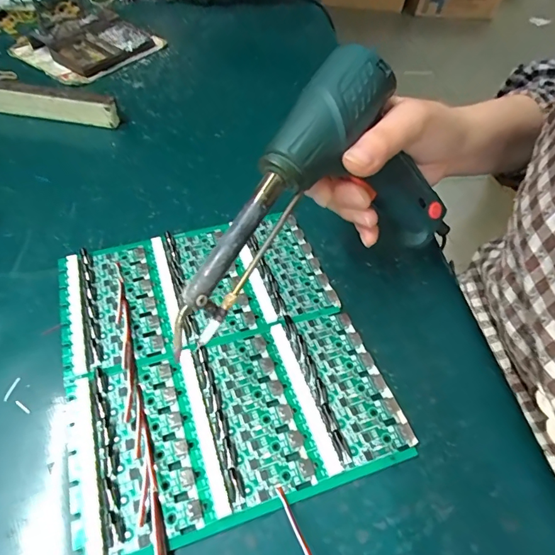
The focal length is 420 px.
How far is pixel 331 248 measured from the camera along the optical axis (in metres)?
0.343

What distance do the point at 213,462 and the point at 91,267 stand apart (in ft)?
0.552

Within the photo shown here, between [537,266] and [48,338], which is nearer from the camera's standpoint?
[537,266]

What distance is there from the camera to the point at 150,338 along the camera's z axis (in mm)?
279

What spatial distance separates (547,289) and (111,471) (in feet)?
0.823

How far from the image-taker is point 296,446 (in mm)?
248

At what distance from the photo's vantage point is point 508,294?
0.269 meters

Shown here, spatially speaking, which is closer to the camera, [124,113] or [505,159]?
[505,159]

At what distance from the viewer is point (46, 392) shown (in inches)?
10.16

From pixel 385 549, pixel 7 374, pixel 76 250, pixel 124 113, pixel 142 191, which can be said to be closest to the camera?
pixel 385 549

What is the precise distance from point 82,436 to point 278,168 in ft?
0.615

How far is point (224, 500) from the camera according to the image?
22.6cm

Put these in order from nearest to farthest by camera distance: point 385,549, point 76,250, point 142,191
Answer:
point 385,549 → point 76,250 → point 142,191

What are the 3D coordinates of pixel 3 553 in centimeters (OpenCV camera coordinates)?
(-13.6, 13.6, 20.9)

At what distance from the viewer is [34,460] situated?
235mm

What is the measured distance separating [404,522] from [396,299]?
14.1 centimetres

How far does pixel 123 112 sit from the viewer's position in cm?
43.9

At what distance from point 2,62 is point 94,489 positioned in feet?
1.654

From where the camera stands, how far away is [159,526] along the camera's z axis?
0.702 ft

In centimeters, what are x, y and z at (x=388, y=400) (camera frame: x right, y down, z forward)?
(6.8, 7.6, 26.8)

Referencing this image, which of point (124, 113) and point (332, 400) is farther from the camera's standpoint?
point (124, 113)

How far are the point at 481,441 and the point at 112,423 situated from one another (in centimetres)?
21.8

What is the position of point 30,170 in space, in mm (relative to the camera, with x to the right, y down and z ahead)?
(-234, -102, 381)
